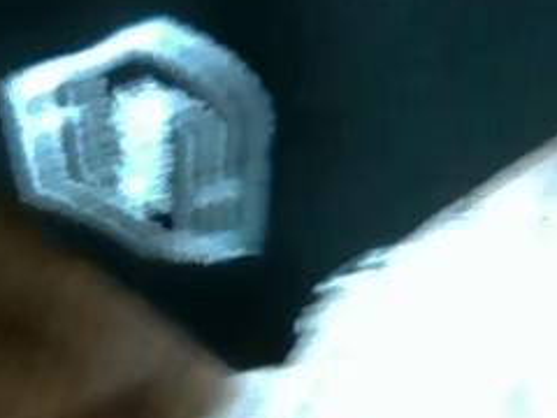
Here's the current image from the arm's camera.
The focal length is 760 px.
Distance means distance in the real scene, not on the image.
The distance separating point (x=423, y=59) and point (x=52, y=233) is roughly 2.4in.
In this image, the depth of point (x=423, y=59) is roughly 4.7in.
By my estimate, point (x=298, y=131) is 4.5in from the camera.
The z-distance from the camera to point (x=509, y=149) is 5.0in.
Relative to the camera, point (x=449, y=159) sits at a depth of 4.9in.
